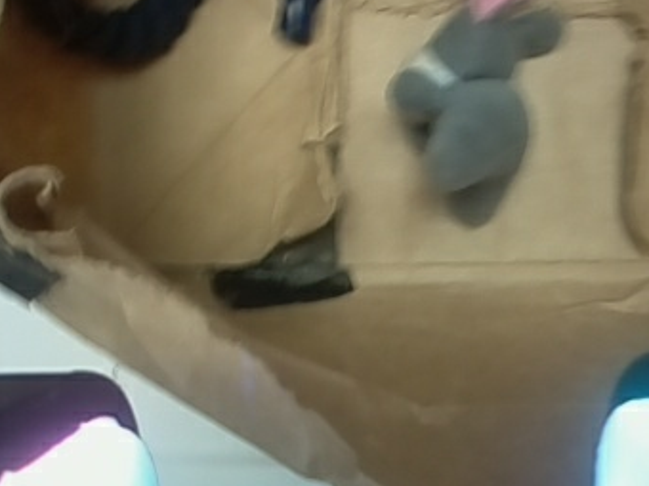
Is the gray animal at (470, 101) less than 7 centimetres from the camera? no
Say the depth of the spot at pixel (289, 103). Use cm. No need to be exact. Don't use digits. twenty-two centimetres
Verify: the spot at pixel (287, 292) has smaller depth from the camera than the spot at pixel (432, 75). no
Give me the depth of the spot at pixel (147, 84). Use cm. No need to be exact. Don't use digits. twenty-three centimetres
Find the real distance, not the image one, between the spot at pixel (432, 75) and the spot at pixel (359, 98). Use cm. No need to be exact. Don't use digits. four centimetres
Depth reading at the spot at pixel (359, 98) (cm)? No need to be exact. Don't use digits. twenty-two centimetres
